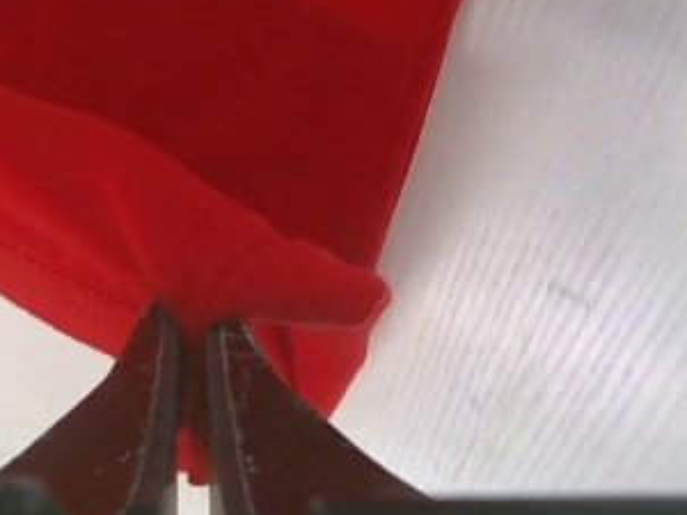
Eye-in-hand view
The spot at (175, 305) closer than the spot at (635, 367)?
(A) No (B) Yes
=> B
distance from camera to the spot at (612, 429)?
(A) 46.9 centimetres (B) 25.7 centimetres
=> B
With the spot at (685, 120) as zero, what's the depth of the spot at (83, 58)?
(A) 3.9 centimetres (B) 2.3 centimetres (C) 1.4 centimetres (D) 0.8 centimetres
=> A
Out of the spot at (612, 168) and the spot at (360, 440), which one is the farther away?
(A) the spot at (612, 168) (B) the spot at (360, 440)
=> B
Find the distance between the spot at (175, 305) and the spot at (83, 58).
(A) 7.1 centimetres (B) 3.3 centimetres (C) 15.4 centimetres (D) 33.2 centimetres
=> C
